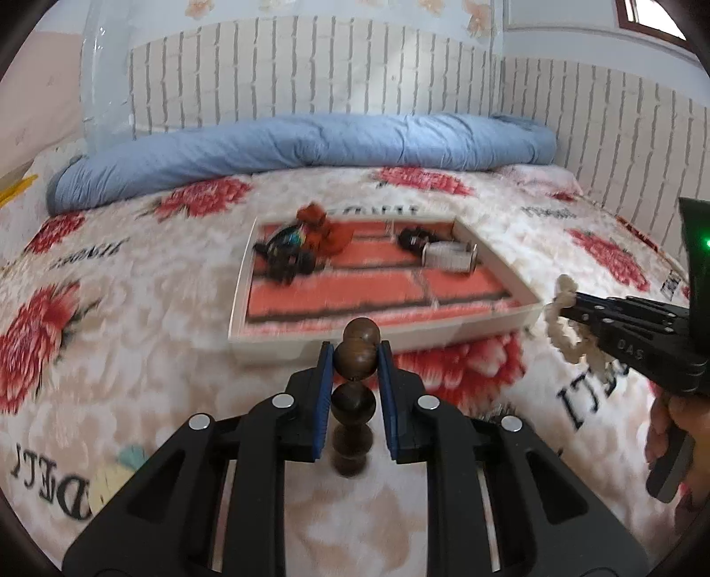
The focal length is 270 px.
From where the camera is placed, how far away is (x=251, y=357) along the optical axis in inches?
8.38

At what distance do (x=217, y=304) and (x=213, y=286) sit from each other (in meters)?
0.037

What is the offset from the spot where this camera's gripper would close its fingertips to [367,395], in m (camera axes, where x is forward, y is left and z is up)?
(-0.024, -0.005, -0.012)

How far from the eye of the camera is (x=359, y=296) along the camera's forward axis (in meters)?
0.304

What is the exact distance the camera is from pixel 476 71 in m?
1.017

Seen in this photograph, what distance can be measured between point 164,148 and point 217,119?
413 millimetres

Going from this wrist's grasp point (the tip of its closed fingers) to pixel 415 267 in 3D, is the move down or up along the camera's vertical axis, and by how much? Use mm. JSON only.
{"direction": "up", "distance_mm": 55}

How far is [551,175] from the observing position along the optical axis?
825 mm

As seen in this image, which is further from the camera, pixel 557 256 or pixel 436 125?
pixel 436 125

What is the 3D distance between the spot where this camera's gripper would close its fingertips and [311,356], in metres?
0.103

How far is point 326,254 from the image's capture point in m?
0.361

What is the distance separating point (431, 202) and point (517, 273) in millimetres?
297

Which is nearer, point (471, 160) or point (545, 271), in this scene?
point (545, 271)

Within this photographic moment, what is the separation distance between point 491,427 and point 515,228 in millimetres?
526

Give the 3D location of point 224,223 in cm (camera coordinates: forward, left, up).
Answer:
(44.5, 23.3, 10.6)

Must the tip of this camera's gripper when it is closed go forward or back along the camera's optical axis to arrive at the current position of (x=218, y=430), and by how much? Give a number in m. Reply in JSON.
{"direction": "back", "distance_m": 0.069}

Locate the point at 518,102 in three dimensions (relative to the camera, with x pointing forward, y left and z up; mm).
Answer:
(1012, -857, 946)

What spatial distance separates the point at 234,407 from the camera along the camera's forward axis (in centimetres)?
18.7

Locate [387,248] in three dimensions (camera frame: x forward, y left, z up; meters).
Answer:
(0.394, -0.047, 0.049)

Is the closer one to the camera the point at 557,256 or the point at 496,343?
the point at 496,343

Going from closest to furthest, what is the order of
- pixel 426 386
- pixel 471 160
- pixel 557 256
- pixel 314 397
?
1. pixel 314 397
2. pixel 426 386
3. pixel 557 256
4. pixel 471 160

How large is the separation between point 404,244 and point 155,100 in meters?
1.216

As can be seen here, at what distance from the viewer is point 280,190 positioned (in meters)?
0.583

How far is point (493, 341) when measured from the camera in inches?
10.34

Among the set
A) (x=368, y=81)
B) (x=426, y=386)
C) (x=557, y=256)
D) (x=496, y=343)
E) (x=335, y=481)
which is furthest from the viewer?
(x=368, y=81)

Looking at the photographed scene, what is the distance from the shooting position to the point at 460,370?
0.232 metres

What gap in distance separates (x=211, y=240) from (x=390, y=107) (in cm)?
108.4
